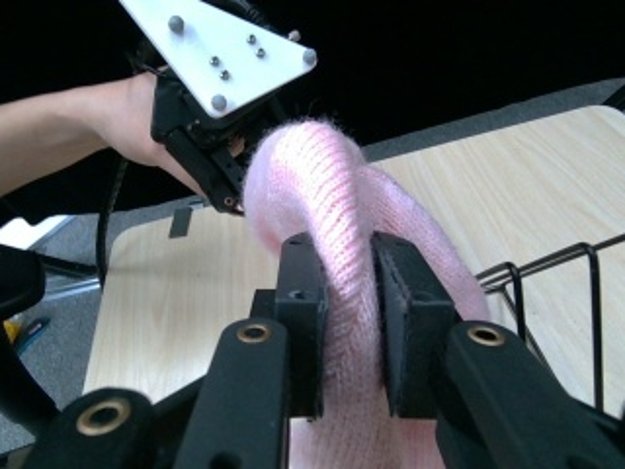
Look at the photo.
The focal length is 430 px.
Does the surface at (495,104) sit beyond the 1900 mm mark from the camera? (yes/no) no
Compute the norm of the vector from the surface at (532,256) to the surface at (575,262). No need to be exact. 33 mm
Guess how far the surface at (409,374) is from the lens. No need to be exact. 77 mm
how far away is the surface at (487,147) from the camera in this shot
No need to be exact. 478 mm
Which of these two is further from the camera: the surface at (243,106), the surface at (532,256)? the surface at (532,256)
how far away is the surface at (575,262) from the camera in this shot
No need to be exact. 367 mm
